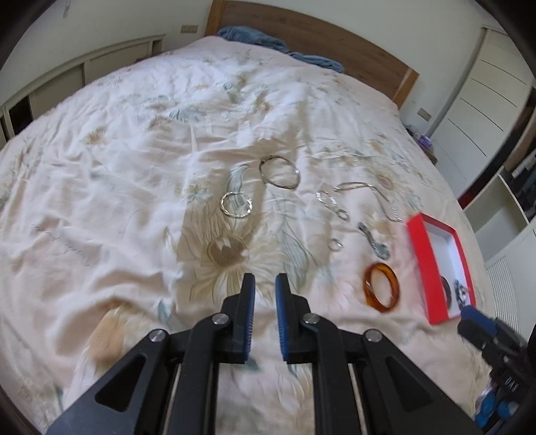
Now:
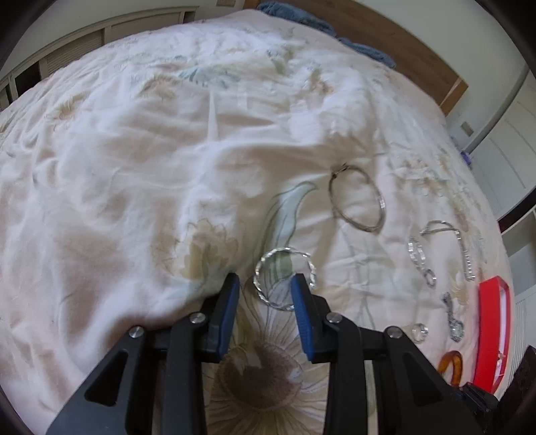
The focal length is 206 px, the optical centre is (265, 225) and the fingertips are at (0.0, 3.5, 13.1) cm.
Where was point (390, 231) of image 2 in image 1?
[302, 187]
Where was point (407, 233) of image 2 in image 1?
[316, 188]
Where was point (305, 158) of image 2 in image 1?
[242, 153]
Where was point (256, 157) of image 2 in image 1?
[217, 155]
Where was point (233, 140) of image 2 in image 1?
[206, 149]
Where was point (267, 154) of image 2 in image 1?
[222, 153]
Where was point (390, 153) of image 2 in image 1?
[311, 144]
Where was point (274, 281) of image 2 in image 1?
[237, 206]
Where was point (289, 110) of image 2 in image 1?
[237, 129]
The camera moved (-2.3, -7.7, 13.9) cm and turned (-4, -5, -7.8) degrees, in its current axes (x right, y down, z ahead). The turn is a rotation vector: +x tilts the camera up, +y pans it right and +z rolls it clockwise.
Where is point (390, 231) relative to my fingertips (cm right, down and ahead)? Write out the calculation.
In image 1: (302, 187)
Lens distortion: too large to triangulate
Depth ≈ 17.1 cm
Right of the camera ≈ 11.9 cm
Down from the camera ≈ 0.6 cm
From the fingertips = (right, down, depth) - fingertips = (11.9, 0.6, 17.1) - (0.0, 3.5, 13.1) = (11.9, -2.9, 4.0) cm
If I closed now, would that point be between the fingertips? no
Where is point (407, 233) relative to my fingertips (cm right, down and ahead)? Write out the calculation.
In image 1: (316, 188)
Lens distortion: too large to triangulate
Depth ≈ 17.7 cm
Right of the camera ≈ 14.7 cm
Down from the camera ≈ 0.9 cm
From the fingertips = (right, down, depth) - fingertips = (14.7, 0.9, 17.7) - (0.0, 3.5, 13.1) = (14.7, -2.6, 4.6) cm
If I closed now, would that point be between the fingertips? no
